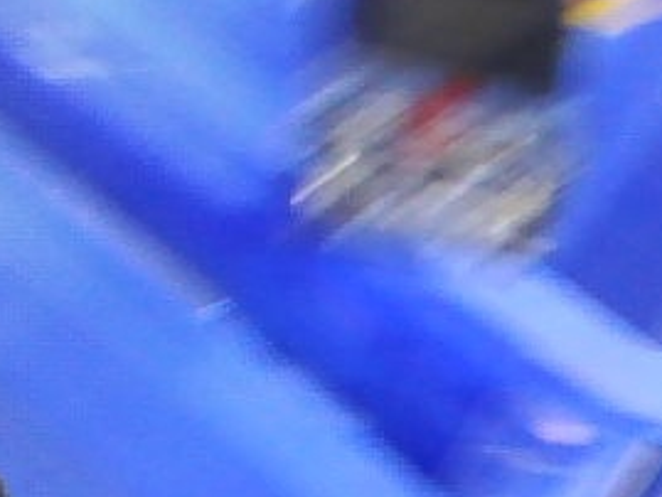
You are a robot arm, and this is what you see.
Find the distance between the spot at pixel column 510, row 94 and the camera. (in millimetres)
162 mm
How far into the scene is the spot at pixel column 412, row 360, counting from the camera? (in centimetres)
30.0 cm
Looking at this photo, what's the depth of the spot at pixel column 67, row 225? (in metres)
0.243 m
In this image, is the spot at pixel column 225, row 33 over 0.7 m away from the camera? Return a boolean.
false
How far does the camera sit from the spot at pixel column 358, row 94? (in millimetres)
179 mm
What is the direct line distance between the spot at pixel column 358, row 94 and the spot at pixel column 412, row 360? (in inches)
5.2 in
